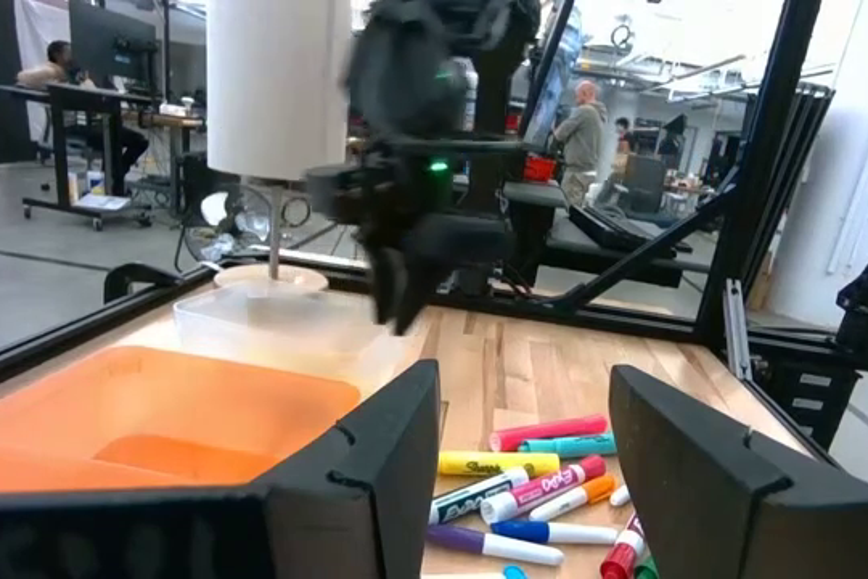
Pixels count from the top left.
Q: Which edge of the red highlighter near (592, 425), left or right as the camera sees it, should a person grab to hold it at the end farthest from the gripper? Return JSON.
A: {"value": "right"}
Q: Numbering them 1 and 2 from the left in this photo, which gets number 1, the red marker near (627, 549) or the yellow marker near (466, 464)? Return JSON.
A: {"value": "the yellow marker"}
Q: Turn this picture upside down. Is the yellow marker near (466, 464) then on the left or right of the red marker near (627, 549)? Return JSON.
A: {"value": "right"}
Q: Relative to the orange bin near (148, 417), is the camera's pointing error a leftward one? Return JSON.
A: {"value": "no"}
